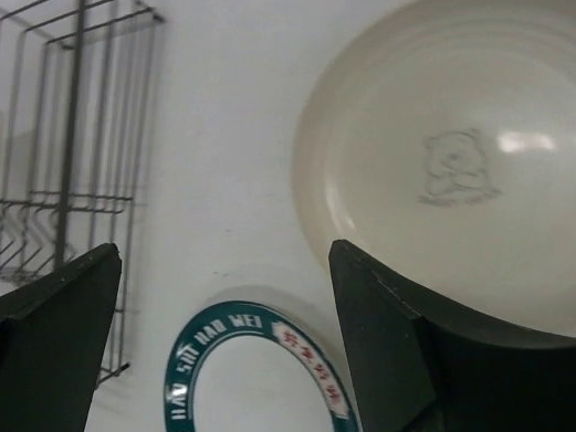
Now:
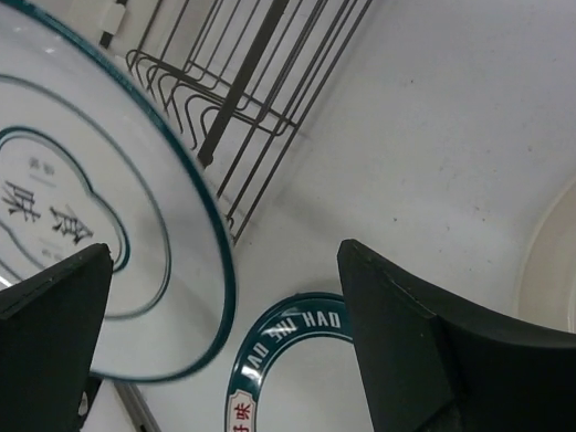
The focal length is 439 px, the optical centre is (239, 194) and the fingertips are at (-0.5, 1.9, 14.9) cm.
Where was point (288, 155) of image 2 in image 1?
[136, 226]
